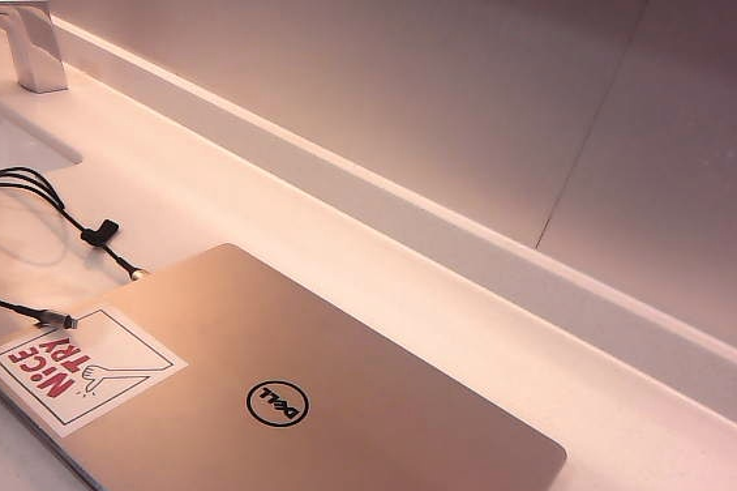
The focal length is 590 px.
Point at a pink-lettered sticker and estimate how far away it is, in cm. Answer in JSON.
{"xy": [80, 372], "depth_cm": 37.1}
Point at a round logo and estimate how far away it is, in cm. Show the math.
Pixel: (277, 404)
Edges: (247, 403), (308, 403)
Size in pixels = 308 - 247 = 61 px
Real size: about 3.9 cm
Distance = focal length * real size / size in pixels = 590 * 3.9 / 61 = 37.7 cm
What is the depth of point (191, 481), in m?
0.324
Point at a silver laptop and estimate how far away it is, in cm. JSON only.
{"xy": [213, 397], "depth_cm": 37.4}
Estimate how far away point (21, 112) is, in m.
0.701
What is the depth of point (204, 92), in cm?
71.8
